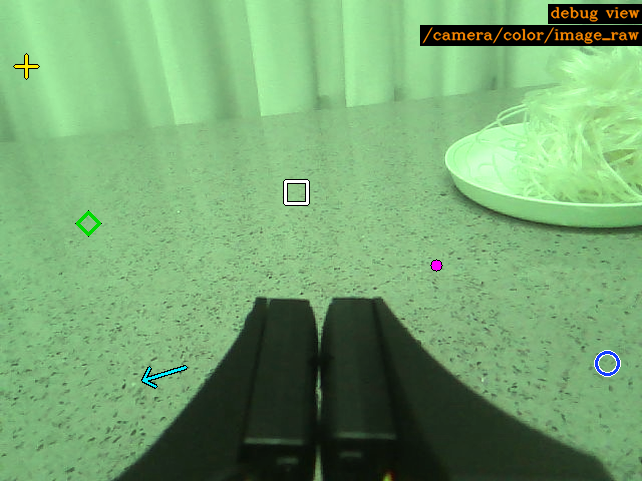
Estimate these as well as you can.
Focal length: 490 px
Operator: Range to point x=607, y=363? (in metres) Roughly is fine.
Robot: 0.20 m
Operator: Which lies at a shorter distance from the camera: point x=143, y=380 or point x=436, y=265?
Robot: Point x=143, y=380
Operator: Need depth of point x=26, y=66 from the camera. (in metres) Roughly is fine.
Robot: 0.68 m
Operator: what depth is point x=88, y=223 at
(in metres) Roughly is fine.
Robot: 0.40 m
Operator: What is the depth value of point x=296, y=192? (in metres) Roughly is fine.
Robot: 0.41 m
